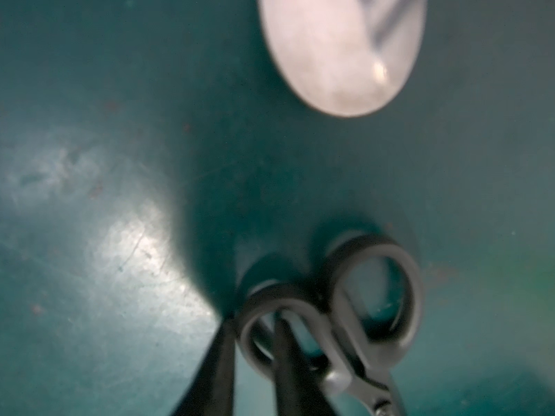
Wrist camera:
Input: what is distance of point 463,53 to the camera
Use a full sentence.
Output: Relative to the camera, point 463,53 sits at a depth of 72 millimetres.
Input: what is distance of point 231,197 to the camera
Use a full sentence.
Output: Relative to the camera, point 231,197 sits at a depth of 75 millimetres.
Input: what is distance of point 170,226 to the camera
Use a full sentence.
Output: Relative to the camera, point 170,226 sits at a depth of 75 millimetres.
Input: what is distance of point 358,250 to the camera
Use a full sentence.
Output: Relative to the camera, point 358,250 sits at a depth of 84 millimetres.
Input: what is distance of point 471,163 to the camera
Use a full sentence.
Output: Relative to the camera, point 471,163 sits at a depth of 88 millimetres.
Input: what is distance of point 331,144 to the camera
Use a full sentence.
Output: Relative to the camera, point 331,144 sits at a depth of 75 millimetres.
